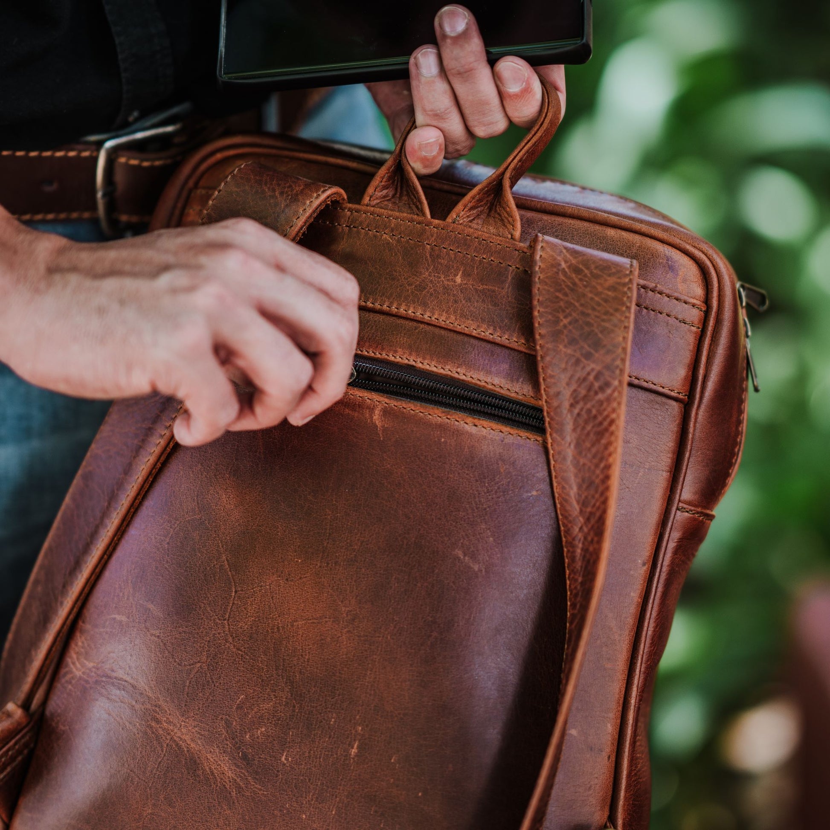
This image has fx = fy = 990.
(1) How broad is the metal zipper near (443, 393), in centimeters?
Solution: 1.2
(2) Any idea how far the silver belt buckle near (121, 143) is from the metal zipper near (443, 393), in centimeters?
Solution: 22.2
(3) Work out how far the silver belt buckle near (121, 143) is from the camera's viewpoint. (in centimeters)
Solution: 51.5
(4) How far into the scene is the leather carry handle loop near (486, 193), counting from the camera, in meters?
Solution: 0.455
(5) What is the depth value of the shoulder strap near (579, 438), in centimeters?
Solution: 42.0
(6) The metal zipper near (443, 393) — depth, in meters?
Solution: 0.448
